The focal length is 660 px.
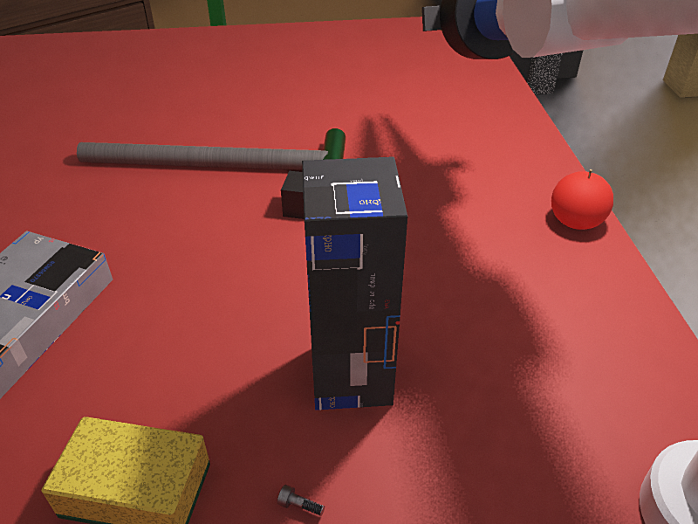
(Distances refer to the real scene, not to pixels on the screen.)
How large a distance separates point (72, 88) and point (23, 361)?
53.8 cm

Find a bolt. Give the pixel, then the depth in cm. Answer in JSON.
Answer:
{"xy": [297, 500], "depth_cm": 48.1}

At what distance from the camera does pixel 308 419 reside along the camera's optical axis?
546 millimetres

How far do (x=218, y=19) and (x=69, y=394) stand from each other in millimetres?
1818

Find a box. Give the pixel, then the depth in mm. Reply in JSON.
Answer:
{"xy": [354, 278], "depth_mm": 453}

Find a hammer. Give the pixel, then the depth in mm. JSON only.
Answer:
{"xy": [211, 155], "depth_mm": 802}

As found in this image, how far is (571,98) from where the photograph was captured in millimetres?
2449

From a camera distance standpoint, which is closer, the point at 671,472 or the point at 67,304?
the point at 671,472

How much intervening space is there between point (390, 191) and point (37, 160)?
58.3 centimetres

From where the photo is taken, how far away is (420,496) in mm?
496

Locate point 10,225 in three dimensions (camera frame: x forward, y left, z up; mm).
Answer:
(735, 379, 40)

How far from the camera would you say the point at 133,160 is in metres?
0.810

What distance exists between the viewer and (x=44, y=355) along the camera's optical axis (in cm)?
59.7

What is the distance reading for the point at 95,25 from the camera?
4.605 ft

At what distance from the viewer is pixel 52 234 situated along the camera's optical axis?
0.724m

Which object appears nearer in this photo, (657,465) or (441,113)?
(657,465)

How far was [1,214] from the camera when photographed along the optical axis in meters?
0.750

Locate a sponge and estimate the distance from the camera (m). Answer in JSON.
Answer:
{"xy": [127, 474], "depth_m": 0.466}

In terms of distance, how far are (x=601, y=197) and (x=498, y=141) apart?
21.0 cm

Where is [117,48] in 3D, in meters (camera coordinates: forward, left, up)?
(1.074, 0.378, 0.348)

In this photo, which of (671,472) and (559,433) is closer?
(671,472)
